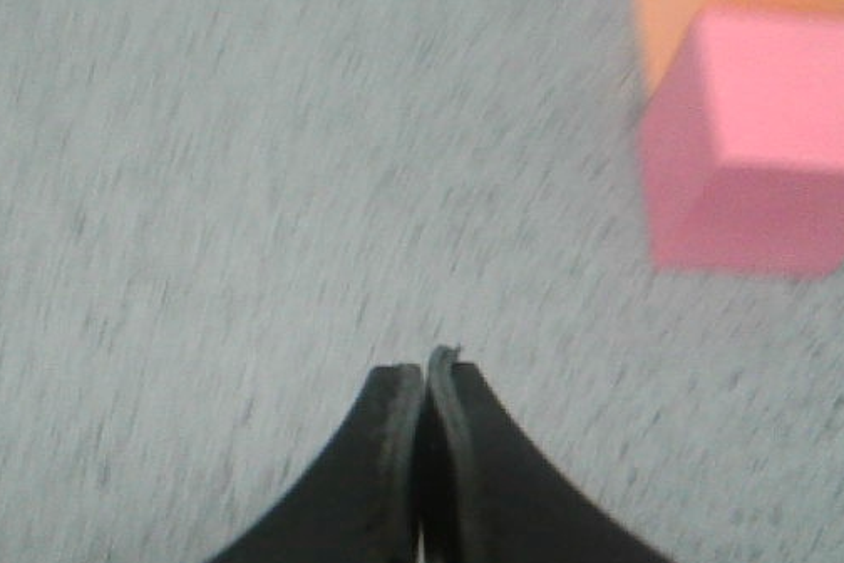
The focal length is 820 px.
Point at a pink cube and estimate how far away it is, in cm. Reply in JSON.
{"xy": [779, 141], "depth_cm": 23.7}
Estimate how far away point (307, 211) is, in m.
0.281
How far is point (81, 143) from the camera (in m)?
0.289
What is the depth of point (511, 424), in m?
0.096
